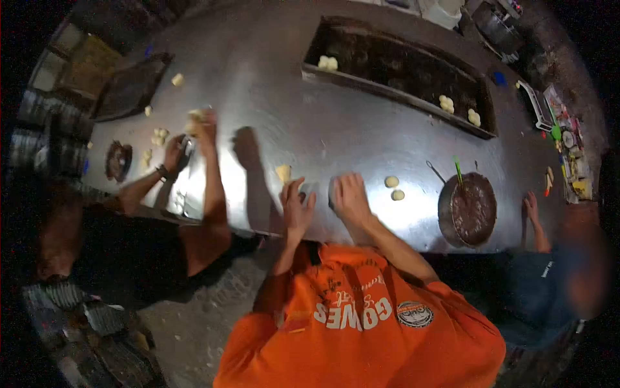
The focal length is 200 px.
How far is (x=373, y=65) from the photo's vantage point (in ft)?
1.871

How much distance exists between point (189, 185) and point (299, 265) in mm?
464

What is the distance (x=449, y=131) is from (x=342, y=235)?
0.544m

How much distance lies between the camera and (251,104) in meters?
0.604

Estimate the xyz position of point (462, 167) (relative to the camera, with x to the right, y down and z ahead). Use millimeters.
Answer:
(565, -116, 581)

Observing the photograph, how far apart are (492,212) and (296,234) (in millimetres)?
729

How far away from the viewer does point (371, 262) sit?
1.267 feet

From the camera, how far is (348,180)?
0.508 m

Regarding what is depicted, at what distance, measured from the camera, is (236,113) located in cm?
60.9

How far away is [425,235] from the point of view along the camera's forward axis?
0.547m

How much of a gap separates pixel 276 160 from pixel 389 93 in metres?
0.442

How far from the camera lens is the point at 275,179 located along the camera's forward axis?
56.7cm

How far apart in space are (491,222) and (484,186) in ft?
0.487

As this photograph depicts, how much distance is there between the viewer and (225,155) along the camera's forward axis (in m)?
0.597

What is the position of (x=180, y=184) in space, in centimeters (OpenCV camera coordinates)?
(-46.4, -4.8, 59.4)

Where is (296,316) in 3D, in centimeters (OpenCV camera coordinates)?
(-2.1, 16.9, 25.1)

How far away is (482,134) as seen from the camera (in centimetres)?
54.4
